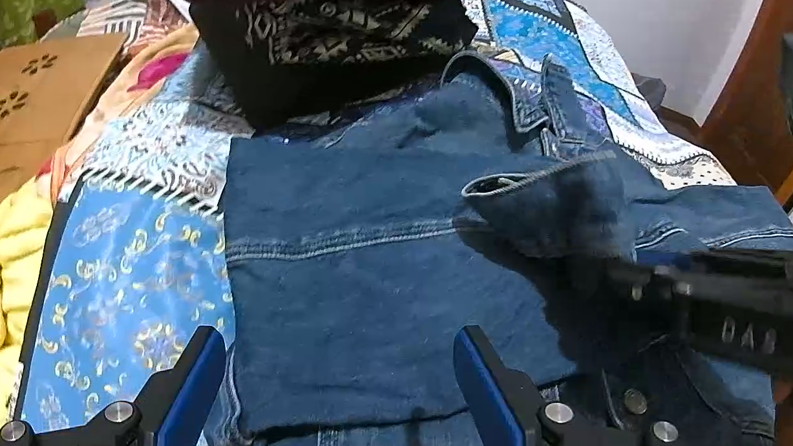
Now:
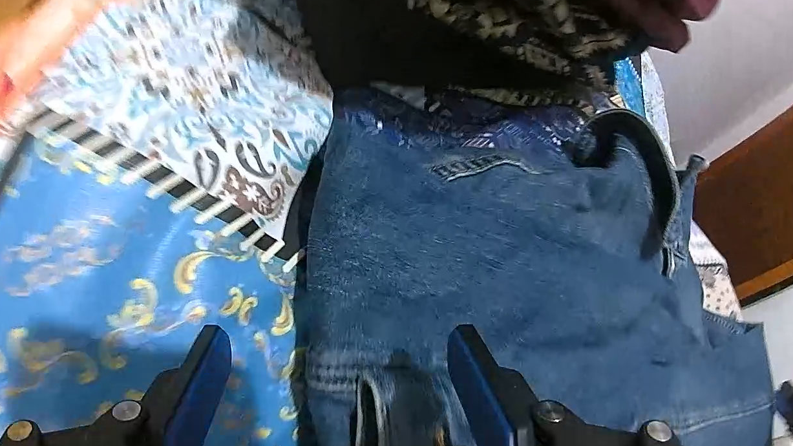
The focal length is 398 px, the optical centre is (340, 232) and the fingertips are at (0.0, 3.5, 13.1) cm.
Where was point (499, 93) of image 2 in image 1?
[389, 93]
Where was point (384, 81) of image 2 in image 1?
[297, 116]
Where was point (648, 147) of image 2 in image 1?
[483, 70]
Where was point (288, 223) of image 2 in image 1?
[220, 198]
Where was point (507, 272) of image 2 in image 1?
[356, 187]
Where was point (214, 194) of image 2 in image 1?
[173, 188]
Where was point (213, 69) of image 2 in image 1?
[170, 135]
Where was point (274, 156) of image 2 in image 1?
[205, 166]
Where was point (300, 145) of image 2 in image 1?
[222, 158]
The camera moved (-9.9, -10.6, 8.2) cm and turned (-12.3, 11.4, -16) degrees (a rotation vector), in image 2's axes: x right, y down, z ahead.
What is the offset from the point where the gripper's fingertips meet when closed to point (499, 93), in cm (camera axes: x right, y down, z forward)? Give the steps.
Match in image 1: (389, 93)
Lens distortion: too large to triangulate
Depth by eye: about 25.3 cm
Right of the camera: about 11.2 cm
Down from the camera: about -9.8 cm
From the fingertips = (right, down, depth) - fingertips = (11.2, -9.8, 25.3) - (0.0, 3.5, 13.1) = (11.2, -13.3, 12.2) cm
Would the fingertips close on that exact spot? no
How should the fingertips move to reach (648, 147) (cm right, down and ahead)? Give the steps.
Match in image 1: (483, 70)
Lens distortion: too large to triangulate
Depth by eye: about 19.4 cm
Right of the camera: about 19.7 cm
Down from the camera: about -5.4 cm
From the fingertips = (right, down, depth) - fingertips = (19.7, -5.4, 19.4) - (0.0, 3.5, 13.1) = (19.7, -8.9, 6.3) cm
Would the fingertips close on that exact spot? no
